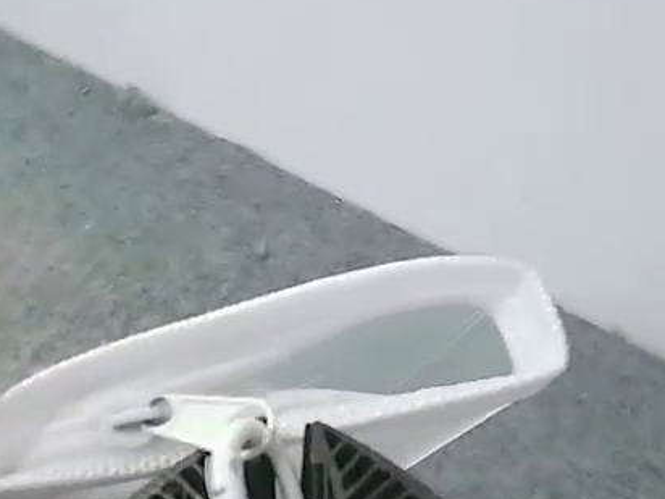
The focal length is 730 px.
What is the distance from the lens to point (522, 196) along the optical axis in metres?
0.458

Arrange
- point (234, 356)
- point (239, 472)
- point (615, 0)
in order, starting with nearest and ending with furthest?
1. point (239, 472)
2. point (234, 356)
3. point (615, 0)

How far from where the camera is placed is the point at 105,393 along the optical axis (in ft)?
0.484

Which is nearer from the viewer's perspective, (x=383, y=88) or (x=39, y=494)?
(x=39, y=494)

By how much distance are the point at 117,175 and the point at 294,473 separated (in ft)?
1.311

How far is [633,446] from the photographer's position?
39.1 centimetres

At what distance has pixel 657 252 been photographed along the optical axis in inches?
17.17

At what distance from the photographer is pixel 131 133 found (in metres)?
0.527

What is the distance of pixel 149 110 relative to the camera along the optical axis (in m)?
0.549

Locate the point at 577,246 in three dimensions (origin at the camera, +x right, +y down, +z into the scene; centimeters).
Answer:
(15.3, -0.2, 45.5)

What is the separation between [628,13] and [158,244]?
0.958 feet

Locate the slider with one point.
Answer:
(202, 420)

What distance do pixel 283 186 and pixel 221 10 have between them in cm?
12.0

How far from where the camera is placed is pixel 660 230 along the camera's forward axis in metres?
0.430

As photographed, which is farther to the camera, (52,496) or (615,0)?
(615,0)

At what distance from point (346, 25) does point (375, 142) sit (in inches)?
2.99

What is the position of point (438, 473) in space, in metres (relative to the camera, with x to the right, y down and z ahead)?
(0.053, 0.111, 0.356)

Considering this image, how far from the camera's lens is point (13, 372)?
361mm
